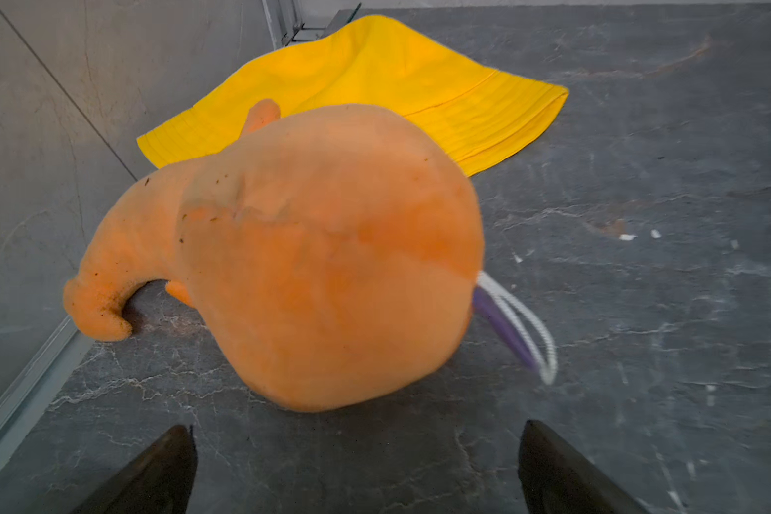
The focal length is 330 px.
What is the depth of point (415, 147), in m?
0.107
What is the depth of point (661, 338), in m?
0.145
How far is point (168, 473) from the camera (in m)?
0.080
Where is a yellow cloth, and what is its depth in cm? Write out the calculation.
Pixel: (371, 78)
Opposite edges: (213, 90), (566, 99)
Apparent size = sqrt((566 - 213)^2 + (99 - 90)^2) = 353 px
True size: about 27.0 cm
Depth = focal length * true size / apparent size = 330 * 27.0 / 353 = 25.2 cm
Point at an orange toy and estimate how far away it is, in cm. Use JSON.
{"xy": [320, 265], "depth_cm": 9.1}
